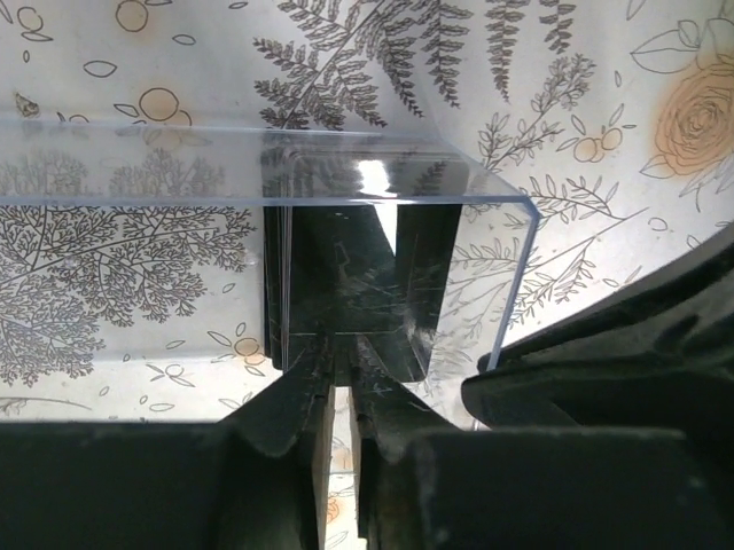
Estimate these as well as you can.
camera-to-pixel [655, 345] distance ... 3.3 inches
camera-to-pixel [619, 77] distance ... 6.9 inches
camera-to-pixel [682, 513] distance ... 1.2 inches
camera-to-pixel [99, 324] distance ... 7.0 inches
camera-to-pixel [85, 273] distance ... 6.6 inches
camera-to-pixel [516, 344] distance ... 5.5 inches
